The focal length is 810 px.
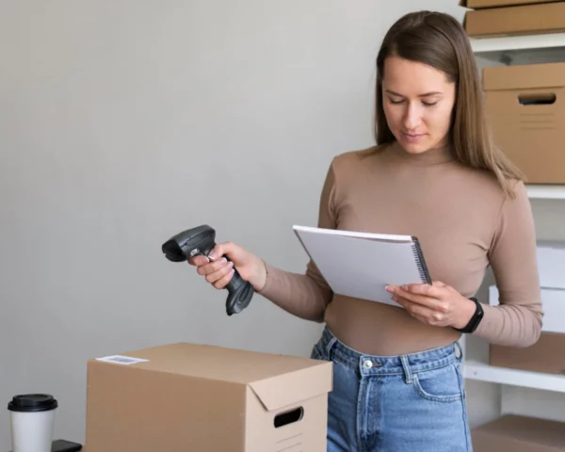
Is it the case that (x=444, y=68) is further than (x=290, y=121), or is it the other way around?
(x=290, y=121)

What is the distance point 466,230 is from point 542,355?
0.49 meters

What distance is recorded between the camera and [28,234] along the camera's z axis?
282 cm

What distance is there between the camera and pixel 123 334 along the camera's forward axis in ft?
8.54

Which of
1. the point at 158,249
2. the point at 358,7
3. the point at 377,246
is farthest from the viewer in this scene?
the point at 158,249

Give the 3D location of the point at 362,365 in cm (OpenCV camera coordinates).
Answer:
(13, 22, 130)

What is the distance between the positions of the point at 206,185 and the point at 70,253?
0.63 meters

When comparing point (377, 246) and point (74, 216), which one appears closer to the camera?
point (377, 246)

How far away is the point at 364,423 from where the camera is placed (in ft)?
4.21

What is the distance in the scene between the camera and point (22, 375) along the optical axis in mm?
2848

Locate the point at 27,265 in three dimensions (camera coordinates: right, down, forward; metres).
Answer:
(-0.89, 0.14, 2.83)

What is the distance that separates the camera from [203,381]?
1.09 m

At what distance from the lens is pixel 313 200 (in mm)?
2213

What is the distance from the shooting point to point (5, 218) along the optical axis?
286cm

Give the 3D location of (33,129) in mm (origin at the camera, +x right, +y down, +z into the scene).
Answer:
(-862, -334, 2805)

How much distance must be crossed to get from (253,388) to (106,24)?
185 centimetres

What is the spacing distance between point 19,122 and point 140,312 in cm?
83

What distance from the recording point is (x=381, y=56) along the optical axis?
1.36 metres

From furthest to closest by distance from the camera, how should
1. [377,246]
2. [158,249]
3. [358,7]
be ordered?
[158,249], [358,7], [377,246]

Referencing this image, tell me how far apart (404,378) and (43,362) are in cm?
184

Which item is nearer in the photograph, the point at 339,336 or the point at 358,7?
the point at 339,336

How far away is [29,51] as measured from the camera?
2.80m

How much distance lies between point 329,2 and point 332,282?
3.46 feet
